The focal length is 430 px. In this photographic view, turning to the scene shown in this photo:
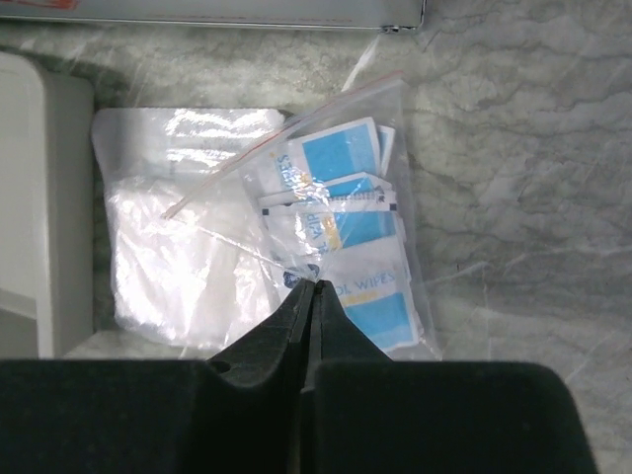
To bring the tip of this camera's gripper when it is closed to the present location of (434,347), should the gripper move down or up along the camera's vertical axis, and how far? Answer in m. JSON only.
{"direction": "down", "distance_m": 0.030}

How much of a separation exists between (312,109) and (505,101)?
0.069 meters

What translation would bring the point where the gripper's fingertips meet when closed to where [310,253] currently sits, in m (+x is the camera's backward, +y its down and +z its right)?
(-0.010, -0.012, -0.002)

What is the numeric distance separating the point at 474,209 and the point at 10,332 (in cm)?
23.7

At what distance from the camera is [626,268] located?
0.509 feet

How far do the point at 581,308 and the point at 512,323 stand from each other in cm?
2.6

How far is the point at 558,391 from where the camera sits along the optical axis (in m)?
0.032

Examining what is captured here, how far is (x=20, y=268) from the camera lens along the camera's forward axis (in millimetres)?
231

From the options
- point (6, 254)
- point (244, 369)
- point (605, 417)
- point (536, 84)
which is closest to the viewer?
point (244, 369)

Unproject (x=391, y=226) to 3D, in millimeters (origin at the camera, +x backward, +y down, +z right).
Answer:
(-156, -4, 28)

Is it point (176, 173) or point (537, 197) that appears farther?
point (176, 173)

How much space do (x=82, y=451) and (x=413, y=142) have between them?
0.496 ft

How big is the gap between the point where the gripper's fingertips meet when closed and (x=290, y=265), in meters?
0.018

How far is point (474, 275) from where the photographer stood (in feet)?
0.559

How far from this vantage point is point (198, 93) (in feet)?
0.585

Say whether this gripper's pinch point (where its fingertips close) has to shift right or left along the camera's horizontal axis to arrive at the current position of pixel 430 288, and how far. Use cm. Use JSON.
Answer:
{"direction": "right", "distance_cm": 4.8}

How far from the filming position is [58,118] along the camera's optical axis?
16.9 centimetres

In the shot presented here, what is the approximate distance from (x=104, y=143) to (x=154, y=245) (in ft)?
0.169

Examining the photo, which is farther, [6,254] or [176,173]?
[6,254]

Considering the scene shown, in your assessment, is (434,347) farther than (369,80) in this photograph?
Yes

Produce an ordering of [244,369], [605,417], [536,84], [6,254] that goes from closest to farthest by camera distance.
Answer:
[244,369], [536,84], [605,417], [6,254]

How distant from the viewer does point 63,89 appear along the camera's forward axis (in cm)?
16.9

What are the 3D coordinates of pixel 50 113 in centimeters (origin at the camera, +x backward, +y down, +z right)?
(-16.2, -4.6, -9.9)

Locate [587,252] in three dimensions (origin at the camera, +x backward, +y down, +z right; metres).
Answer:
(-0.157, 0.006, 0.102)

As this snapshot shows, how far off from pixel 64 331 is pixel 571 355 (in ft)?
0.726

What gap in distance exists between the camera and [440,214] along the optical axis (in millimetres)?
167

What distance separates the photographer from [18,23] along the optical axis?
0.190 metres
